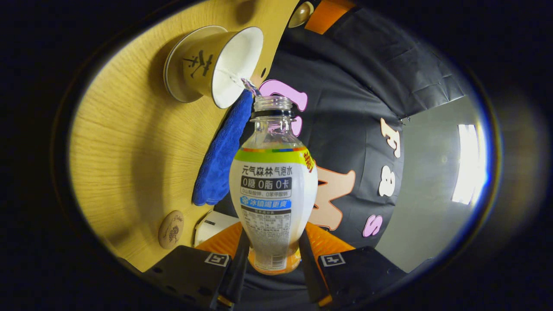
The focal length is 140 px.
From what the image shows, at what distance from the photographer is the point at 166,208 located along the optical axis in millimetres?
140

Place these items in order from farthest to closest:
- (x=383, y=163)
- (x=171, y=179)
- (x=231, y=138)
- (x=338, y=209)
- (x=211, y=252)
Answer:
1. (x=383, y=163)
2. (x=338, y=209)
3. (x=231, y=138)
4. (x=171, y=179)
5. (x=211, y=252)

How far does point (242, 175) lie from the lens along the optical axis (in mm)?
75

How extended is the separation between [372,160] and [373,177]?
12.4cm

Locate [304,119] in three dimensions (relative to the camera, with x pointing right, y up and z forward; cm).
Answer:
(15.1, 23.5, 70.4)

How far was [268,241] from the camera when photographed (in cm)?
8.5

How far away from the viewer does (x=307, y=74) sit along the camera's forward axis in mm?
704

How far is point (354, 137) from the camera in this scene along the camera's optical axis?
0.741 meters

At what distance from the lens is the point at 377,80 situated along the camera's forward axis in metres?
0.670

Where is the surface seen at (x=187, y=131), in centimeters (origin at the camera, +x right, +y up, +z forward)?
(-12.5, 4.3, 16.1)

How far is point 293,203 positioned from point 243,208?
0.031 m

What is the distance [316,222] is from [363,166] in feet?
1.540

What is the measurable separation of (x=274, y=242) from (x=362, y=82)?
45.87 inches

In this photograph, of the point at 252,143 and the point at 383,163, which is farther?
the point at 383,163

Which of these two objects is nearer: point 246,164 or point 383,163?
point 246,164

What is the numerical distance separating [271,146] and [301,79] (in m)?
0.852

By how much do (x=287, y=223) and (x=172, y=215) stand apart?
0.637 ft

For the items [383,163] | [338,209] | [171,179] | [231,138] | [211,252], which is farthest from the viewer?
[383,163]

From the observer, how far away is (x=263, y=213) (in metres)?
0.074

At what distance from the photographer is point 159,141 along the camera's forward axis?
10.5cm

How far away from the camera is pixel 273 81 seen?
2.218 feet

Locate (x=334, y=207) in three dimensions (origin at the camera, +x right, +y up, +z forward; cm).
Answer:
(30.8, -29.4, 64.9)
